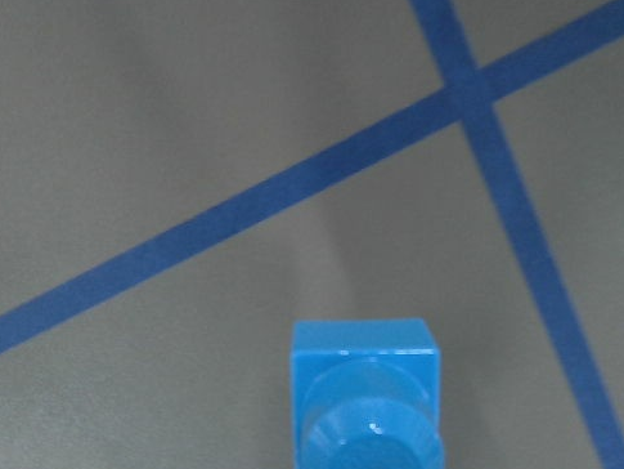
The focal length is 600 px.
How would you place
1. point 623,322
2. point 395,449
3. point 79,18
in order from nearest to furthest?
point 395,449
point 79,18
point 623,322

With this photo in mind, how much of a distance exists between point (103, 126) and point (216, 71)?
0.035 meters

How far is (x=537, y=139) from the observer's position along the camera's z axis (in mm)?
172

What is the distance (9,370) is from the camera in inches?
7.12

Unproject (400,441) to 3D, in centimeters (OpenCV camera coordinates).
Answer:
(1.8, 4.2, 12.2)

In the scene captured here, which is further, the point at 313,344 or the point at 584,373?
the point at 584,373

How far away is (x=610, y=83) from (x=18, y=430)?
20.6 centimetres

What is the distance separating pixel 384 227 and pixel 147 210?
6.8 centimetres

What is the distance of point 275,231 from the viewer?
17.4 centimetres

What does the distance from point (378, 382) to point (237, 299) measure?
6.1cm

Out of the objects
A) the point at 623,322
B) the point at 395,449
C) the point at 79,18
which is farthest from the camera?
the point at 623,322

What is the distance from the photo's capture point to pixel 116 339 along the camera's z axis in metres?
0.180

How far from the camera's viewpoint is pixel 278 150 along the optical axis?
169 millimetres

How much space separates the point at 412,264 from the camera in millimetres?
177

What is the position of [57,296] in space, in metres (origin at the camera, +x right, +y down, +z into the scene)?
(-0.074, 0.018, 0.176)

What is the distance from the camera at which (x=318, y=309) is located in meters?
0.180

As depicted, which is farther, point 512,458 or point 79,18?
point 512,458

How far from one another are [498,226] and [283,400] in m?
0.085

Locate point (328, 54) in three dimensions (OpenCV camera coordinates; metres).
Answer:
(0.005, -0.049, 0.163)

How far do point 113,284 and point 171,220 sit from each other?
2.6 centimetres

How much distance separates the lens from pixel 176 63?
6.41 inches

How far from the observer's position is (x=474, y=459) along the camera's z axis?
0.192m

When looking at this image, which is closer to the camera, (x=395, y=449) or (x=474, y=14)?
(x=395, y=449)
